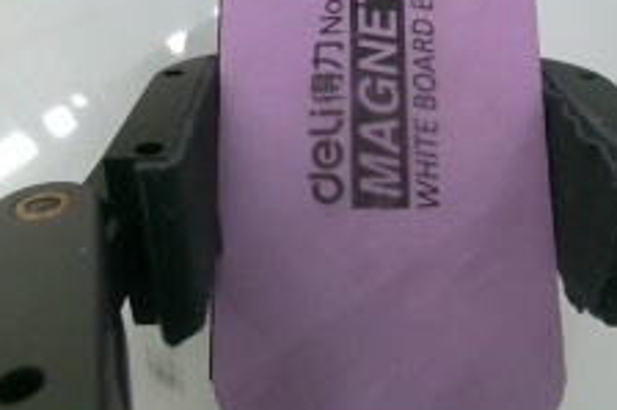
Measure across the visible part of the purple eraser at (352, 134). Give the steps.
True size ~ 5.6 cm
Edges: (221, 134), (544, 134)
Size in pixels = 544 - 221 = 323 px
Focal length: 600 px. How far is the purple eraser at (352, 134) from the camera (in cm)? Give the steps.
Distance = focal length * true size / size in pixels = 600 * 5.6 / 323 = 10.4 cm
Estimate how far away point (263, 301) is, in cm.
10.1
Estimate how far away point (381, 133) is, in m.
0.104
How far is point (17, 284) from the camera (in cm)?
6.4
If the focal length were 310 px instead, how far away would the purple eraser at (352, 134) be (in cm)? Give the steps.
Distance = focal length * true size / size in pixels = 310 * 5.6 / 323 = 5.4 cm
